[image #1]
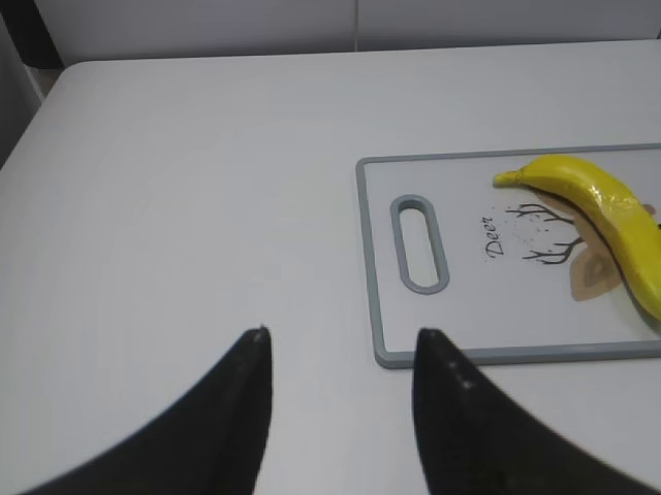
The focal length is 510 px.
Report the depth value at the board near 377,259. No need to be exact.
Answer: 43 cm
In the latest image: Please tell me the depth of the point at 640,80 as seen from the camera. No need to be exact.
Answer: 59 cm
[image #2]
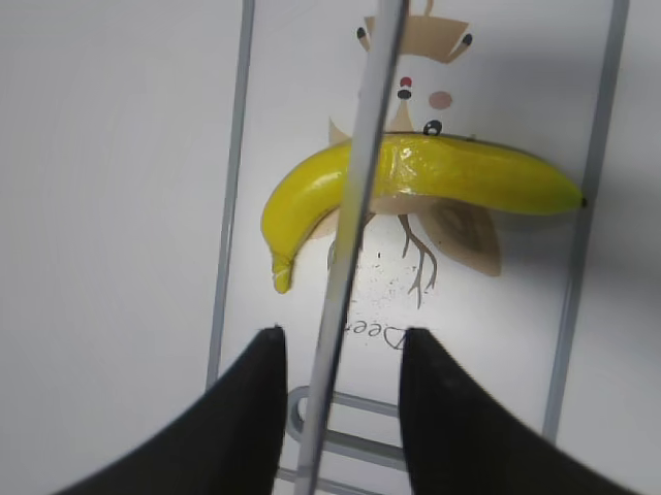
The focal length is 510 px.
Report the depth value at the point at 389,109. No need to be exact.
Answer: 31 cm
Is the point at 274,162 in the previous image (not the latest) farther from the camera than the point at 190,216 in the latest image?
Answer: Yes
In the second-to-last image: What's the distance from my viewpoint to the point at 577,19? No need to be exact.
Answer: 66 cm
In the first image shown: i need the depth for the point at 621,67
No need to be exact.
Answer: 61 cm
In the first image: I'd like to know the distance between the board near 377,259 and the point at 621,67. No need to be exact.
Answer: 42 cm
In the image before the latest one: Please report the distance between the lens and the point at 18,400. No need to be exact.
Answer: 36 cm
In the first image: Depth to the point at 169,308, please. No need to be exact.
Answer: 41 cm
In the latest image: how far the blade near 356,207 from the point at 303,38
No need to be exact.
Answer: 11 cm
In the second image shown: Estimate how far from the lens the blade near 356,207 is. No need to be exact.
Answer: 31 cm
